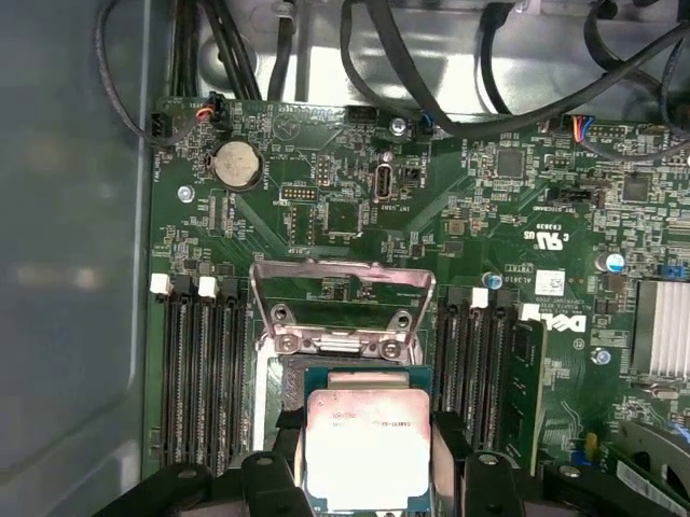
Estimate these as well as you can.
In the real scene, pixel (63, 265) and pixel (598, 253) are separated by 22 centimetres, point to point.
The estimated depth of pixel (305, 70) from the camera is 21 centimetres.
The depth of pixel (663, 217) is 19 centimetres.
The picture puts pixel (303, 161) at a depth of 20 centimetres.
